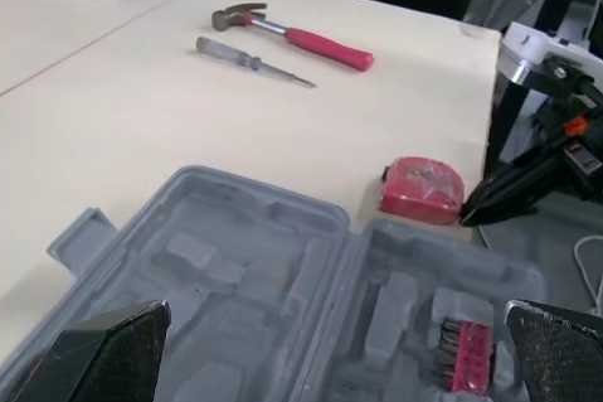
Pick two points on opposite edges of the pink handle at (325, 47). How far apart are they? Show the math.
Real size: about 9.9 cm
Endpoints: (286, 34), (372, 64)
Apparent size = sqrt((372 - 286)^2 + (64 - 34)^2) = 91 px
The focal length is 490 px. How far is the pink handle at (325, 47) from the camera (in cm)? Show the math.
Depth = focal length * real size / apparent size = 490 * 9.9 / 91 = 53.3 cm
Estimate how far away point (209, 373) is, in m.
0.24
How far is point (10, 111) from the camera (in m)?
0.38
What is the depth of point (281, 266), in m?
0.29
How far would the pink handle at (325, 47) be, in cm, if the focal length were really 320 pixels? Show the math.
Depth = focal length * real size / apparent size = 320 * 9.9 / 91 = 34.8 cm
